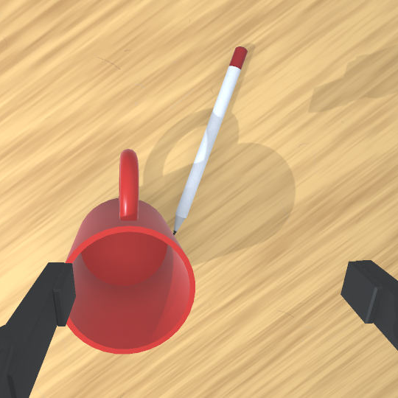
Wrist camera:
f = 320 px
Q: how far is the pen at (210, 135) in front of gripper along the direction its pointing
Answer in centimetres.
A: approximately 14.1 centimetres
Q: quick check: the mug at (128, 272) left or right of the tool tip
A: left
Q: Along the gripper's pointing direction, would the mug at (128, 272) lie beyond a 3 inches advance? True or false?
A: true
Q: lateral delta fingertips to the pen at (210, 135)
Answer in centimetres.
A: right by 2.2 centimetres
